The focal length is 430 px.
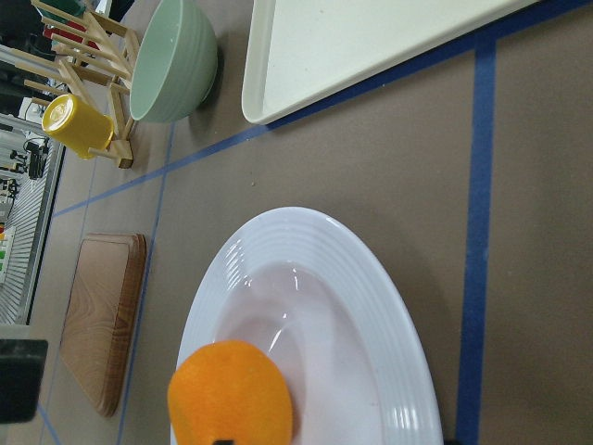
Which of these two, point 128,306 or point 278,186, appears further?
point 128,306

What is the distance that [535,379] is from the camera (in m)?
0.15

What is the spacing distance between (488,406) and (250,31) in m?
0.32

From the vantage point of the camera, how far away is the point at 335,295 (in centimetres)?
20.1

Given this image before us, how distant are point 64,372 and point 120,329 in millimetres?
303

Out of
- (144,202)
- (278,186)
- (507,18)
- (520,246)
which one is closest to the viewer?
(520,246)

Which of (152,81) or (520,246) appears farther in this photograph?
(152,81)

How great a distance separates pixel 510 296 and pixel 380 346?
5.4cm

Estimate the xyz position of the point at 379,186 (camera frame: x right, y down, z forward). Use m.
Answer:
(0.045, -0.019, 0.232)

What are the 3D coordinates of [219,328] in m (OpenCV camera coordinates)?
(-0.050, 0.070, 0.277)

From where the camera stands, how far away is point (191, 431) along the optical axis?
0.680 feet

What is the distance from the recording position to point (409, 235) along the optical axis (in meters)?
0.21

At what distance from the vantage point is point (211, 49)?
16.24 inches

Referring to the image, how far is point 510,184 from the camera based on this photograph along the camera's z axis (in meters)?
0.17

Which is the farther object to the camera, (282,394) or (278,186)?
(278,186)

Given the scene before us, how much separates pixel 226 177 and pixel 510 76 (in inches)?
9.87

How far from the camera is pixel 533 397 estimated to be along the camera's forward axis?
15.2cm

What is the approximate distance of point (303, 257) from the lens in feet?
0.72

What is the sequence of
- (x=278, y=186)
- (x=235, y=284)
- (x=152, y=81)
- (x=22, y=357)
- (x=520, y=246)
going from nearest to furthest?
(x=520, y=246) → (x=22, y=357) → (x=235, y=284) → (x=278, y=186) → (x=152, y=81)

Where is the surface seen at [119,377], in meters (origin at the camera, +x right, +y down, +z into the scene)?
(-0.201, 0.178, 0.486)

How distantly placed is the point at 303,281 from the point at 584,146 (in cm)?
13.7

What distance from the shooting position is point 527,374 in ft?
0.51

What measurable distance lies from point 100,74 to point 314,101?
67.9 centimetres
